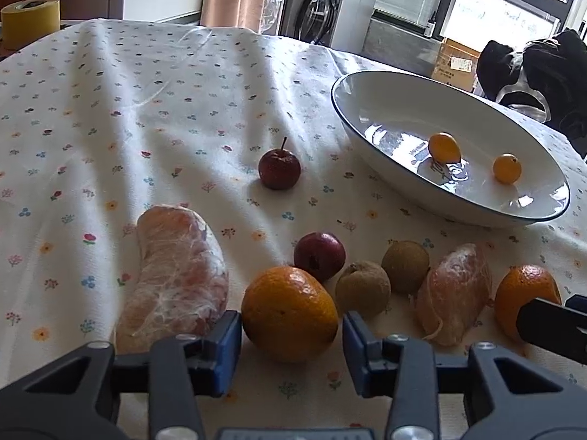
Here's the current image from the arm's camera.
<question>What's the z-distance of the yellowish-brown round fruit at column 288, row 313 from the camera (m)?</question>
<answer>0.14 m</answer>
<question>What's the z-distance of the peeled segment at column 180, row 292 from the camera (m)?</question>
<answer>0.16 m</answer>
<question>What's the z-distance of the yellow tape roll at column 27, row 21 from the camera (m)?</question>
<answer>0.35 m</answer>
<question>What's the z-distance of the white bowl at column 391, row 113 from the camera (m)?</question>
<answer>0.34 m</answer>
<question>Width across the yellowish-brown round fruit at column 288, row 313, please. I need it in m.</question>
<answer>0.04 m</answer>
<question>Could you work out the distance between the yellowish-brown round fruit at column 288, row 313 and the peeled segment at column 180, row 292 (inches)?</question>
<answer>2 in</answer>
